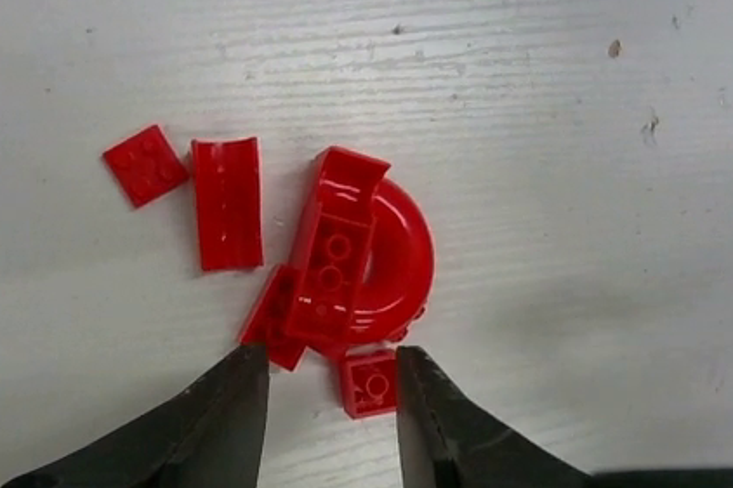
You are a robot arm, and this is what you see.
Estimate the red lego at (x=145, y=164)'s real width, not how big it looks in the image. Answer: 0.6 inches
